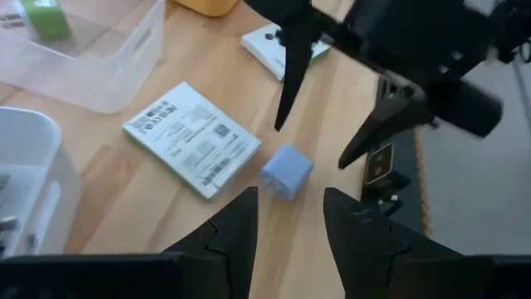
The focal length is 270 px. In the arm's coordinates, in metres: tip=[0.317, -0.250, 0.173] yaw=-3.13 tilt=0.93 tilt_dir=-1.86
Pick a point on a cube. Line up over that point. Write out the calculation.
Cube: at (288, 171)
Where the gripper would land: (213, 259)
Error right in the picture ≈ 0.060 m
Error up in the picture ≈ 0.081 m
Picture right, in the arm's axes = (cos(yaw), sin(yaw)) = (cos(-3.13), sin(-3.13)) = (-1.000, -0.012)
Picture up, in the arm's axes = (-sin(yaw), cos(yaw)) = (0.012, -1.000)
Move = error right × picture right + error up × picture up = 0.060 × (-1.000, -0.012) + 0.081 × (0.012, -1.000) = (-0.059, -0.082) m
Target = tip + move = (0.317, -0.250) + (-0.059, -0.082) = (0.258, -0.332) m
Distance to move = √((-0.059)² + (-0.082)²) = 0.101 m
Already lined up (within 0.02 m)? 0.101 ≥ 0.02, so no
